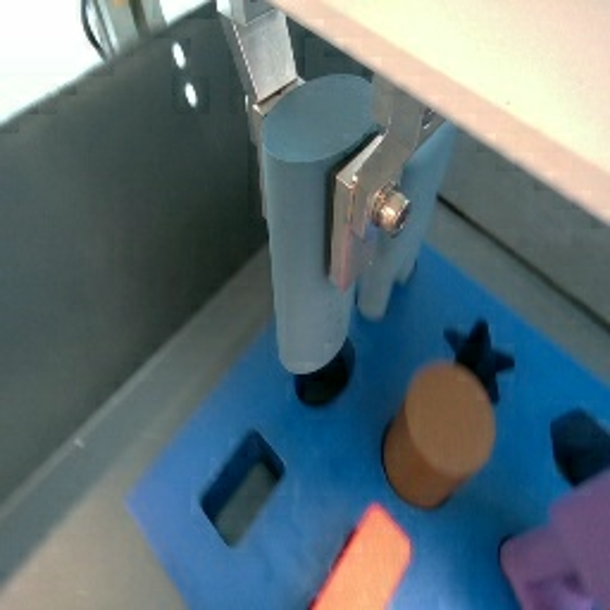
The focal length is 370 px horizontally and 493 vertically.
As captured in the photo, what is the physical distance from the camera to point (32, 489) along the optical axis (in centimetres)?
24.8

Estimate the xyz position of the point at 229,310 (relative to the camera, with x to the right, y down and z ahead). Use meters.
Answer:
(-0.056, 0.004, 0.308)

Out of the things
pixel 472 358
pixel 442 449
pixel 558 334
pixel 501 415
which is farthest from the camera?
pixel 558 334

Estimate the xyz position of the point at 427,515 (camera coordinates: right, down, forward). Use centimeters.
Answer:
(6.9, 8.4, 19.7)

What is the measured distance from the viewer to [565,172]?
0.061 m

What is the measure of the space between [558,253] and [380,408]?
0.209 metres

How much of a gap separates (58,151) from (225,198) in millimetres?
116

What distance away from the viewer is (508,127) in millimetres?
63

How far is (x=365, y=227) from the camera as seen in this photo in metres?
0.119

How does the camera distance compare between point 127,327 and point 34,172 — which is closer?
point 34,172

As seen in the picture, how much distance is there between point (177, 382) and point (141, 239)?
3.30 inches

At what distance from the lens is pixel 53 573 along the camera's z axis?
22.8 centimetres

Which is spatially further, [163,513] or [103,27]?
[103,27]

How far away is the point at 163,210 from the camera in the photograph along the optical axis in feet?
0.847

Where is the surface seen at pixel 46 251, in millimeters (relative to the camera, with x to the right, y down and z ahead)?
(-146, -23, 213)

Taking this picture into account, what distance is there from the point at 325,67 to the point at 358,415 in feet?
0.737

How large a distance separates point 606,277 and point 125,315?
37.3 centimetres

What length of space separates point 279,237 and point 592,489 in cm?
12.4

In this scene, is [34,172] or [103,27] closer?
[34,172]

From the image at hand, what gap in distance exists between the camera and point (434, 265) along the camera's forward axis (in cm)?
26.8

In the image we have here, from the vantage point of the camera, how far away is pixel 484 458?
15.9cm

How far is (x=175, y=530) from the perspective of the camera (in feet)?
0.634

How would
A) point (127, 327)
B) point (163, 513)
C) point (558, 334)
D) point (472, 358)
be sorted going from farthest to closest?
point (558, 334), point (127, 327), point (472, 358), point (163, 513)
